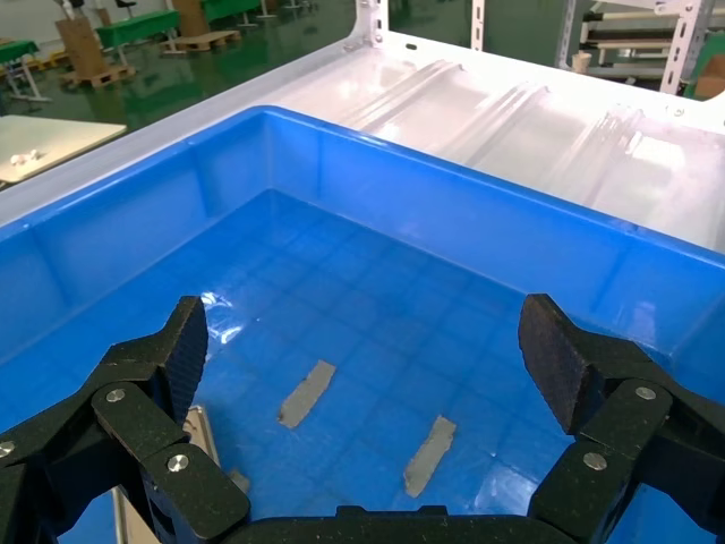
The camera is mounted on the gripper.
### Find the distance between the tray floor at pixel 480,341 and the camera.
Approximately 31.2cm.

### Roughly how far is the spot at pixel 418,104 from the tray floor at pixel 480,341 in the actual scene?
Approximately 37.5cm.

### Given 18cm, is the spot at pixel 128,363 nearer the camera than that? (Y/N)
Y.

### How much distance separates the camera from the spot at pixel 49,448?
Approximately 8.9cm.

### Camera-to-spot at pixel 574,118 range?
Approximately 58.2cm.

